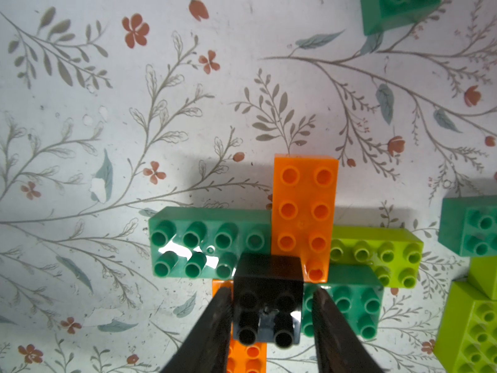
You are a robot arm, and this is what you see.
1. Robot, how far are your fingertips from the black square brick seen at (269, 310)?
About 0.004m
